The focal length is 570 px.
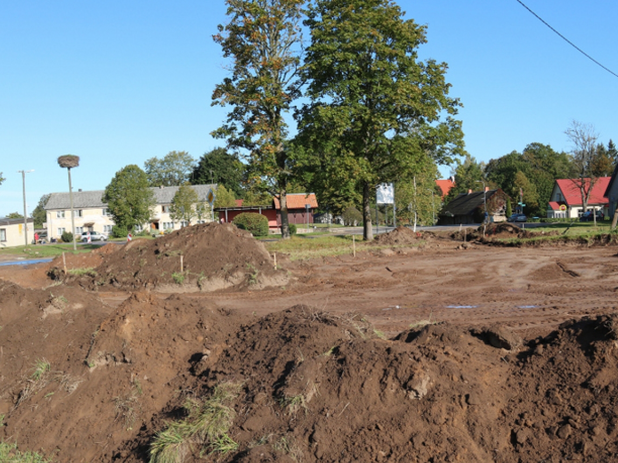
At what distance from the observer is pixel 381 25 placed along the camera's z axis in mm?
35137

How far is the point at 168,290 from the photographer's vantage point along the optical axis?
68.1ft

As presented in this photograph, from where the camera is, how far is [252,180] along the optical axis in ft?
120

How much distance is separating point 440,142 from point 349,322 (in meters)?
28.7

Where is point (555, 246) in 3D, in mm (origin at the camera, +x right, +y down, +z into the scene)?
(13793, 827, 30975)

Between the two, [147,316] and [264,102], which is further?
[264,102]

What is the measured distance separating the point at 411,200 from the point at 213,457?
47466mm

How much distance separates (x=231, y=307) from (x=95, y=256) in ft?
40.0

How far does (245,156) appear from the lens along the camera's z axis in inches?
1486

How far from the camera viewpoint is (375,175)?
119 feet

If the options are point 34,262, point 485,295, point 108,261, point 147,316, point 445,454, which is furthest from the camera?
point 34,262

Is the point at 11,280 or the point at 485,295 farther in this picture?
the point at 11,280

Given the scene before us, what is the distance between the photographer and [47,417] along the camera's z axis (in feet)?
29.1

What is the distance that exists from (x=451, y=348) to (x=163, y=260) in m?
16.5

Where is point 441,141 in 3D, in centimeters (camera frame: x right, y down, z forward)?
(846, -578, 3581)

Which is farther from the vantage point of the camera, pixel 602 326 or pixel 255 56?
pixel 255 56

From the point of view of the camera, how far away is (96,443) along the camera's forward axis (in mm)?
8103

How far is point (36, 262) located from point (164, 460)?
27.1m

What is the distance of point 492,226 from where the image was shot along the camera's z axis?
42.8 m

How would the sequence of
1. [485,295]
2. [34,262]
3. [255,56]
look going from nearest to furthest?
[485,295], [34,262], [255,56]

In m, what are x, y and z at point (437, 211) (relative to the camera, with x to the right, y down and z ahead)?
(16.24, -2.55, 70.54)

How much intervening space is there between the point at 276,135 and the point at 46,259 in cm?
1546

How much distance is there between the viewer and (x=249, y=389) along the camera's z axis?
756 centimetres
